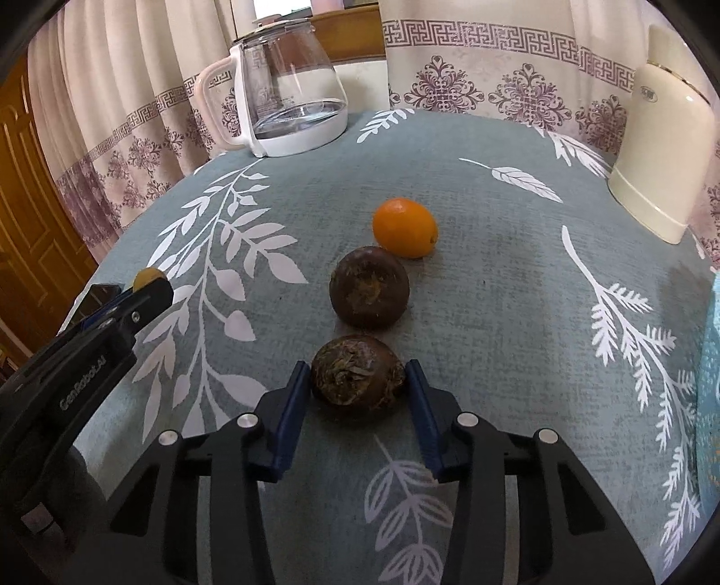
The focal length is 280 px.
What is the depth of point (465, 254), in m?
0.167
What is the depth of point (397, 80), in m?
0.347
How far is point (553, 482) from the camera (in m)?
0.045
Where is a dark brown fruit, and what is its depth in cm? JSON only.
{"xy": [368, 283], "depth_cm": 13.6}
